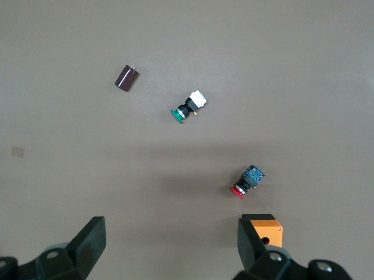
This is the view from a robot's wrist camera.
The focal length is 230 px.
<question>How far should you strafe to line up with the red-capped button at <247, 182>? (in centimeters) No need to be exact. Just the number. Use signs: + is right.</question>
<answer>15</answer>
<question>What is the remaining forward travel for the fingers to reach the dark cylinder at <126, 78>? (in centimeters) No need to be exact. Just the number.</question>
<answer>34</answer>
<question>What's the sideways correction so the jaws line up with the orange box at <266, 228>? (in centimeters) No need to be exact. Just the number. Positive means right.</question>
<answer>19</answer>
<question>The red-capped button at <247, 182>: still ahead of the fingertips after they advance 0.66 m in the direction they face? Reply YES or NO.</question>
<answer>NO</answer>
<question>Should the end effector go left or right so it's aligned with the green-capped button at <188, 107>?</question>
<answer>right</answer>
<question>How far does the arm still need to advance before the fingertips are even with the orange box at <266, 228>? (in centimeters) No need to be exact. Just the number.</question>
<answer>31</answer>
